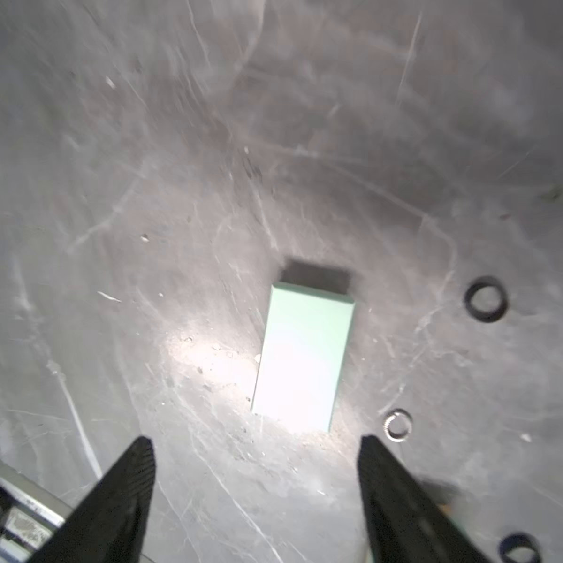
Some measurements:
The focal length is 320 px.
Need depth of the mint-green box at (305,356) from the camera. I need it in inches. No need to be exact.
8 in

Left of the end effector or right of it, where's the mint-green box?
right

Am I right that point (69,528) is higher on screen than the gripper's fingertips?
no

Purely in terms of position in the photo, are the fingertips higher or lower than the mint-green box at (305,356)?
lower

